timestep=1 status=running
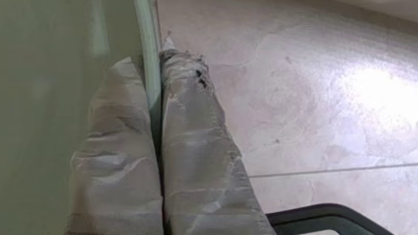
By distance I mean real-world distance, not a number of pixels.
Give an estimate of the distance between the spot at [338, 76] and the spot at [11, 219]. about 30.4 inches
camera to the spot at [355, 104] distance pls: about 34.8 inches
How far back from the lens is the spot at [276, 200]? about 35.6 inches
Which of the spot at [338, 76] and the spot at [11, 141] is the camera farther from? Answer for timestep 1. the spot at [338, 76]
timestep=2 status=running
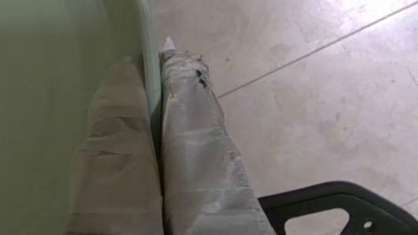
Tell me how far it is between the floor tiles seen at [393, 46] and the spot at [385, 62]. about 1.2 inches
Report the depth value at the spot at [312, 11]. about 38.3 inches
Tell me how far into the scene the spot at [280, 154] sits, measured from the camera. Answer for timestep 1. about 35.3 inches
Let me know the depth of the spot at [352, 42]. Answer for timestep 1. about 34.3 inches
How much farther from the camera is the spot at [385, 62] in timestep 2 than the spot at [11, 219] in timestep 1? 32.6 inches
